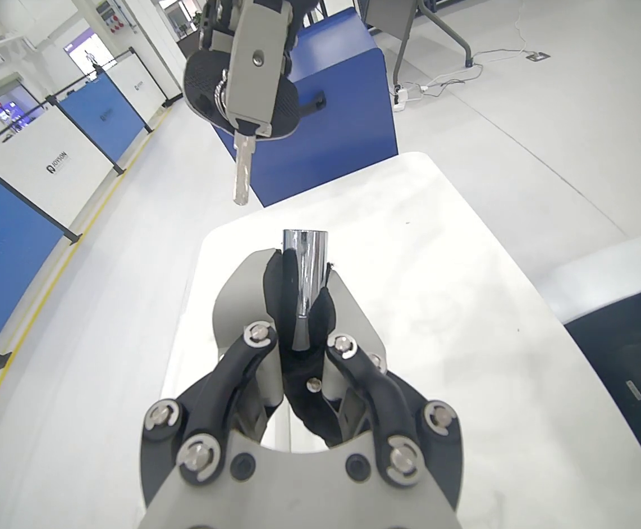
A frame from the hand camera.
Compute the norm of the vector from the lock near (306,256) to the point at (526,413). ~324 millimeters
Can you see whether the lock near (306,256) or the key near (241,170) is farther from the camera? The key
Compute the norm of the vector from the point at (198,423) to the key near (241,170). ~112 millimeters
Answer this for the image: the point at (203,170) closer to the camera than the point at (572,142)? No
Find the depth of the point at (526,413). ~277 millimeters
